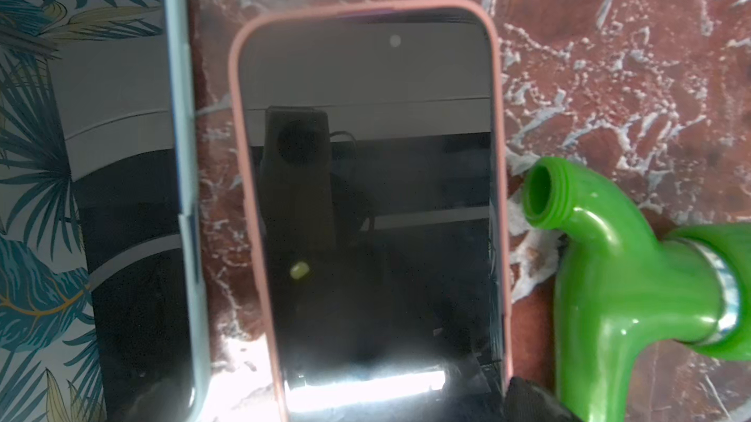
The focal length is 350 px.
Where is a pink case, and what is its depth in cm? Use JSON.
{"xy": [251, 189], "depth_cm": 9.8}
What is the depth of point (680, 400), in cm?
13.7
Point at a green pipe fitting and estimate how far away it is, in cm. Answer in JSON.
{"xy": [739, 290], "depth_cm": 9.6}
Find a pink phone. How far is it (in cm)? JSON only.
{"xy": [366, 101], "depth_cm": 10.0}
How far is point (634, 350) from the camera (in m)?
0.104
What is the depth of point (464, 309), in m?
0.110
